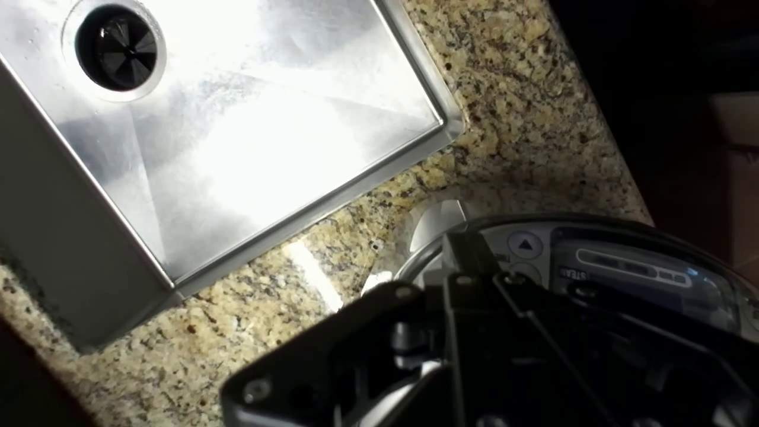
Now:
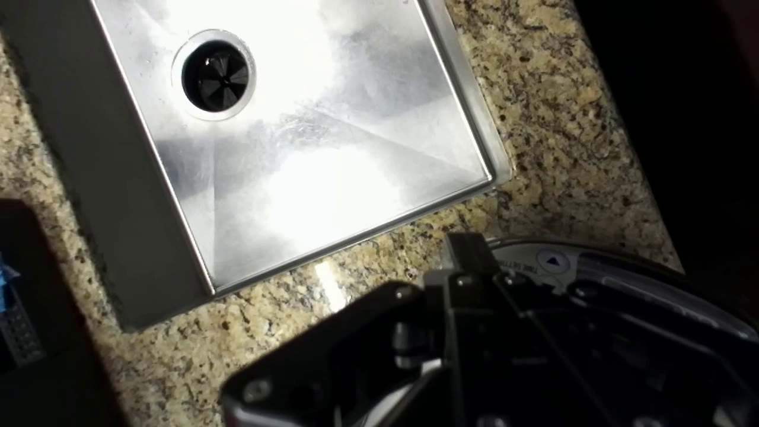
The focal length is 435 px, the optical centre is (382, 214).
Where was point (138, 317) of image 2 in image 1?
[94, 335]
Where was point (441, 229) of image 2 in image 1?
[400, 195]
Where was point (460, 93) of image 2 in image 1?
[397, 33]
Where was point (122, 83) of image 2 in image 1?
[6, 72]
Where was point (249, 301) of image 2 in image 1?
[211, 301]
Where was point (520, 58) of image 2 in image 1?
out of view
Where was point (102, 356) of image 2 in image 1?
[65, 382]
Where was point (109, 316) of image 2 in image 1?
[61, 342]
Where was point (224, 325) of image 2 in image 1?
[190, 329]
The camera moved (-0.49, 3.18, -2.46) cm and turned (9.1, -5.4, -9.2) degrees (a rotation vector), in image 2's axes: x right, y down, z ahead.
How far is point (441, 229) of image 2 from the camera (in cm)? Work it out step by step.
Match in image 1: (400, 195)
Lens distortion: small
Corrected for the turn = (400, 195) rotated by (-9.1, 5.4, 9.2) degrees = (439, 271)
Disparity in y = 271 - 229 = 42 px
Pixels from centre = 271 - 214 = 57 px
Depth = (focal length * move down - pixels from centre * move ahead) / disparity = (435 * 3.18 - 57 * (-2.46)) / 42 = (1383.3 - (-140.22)) / 42 = 1523.52 / 42 = 36.3 cm
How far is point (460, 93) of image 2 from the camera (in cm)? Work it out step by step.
Match in image 1: (397, 33)
Lens distortion: small
Corrected for the turn = (397, 33) rotated by (-9.1, 5.4, 9.2) degrees = (459, 116)
Disparity in y = 116 - 93 = 23 px
Pixels from centre = 116 - 214 = -98 px
Depth = (focal length * move down - pixels from centre * move ahead) / disparity = (435 * 3.18 - (-98) * (-2.46)) / 23 = (1383.3 - 241.08) / 23 = 1142.22 / 23 = 49.7 cm
